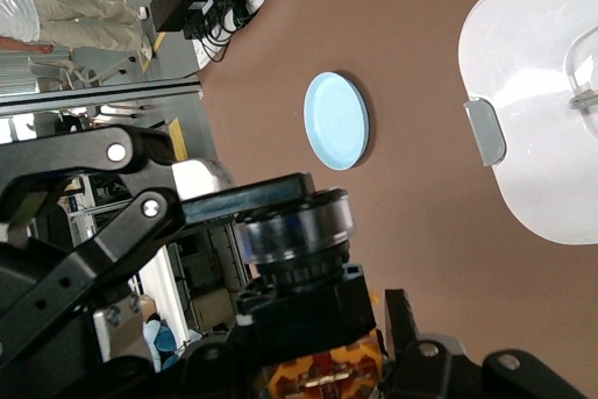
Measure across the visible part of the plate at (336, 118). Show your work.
Real span ≈ 18.4 cm
Edges: (336, 73), (336, 169)
Span in the image = 169 - 73 = 96 px
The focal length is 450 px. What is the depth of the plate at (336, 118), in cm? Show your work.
Distance = focal length × real span / span in the image = 450 × 18.4 / 96 = 86.2 cm
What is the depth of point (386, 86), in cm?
75.0
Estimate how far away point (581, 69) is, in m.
0.357
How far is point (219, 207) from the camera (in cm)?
13.3
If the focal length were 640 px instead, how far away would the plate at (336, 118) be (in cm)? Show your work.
Distance = focal length × real span / span in the image = 640 × 18.4 / 96 = 122.7 cm
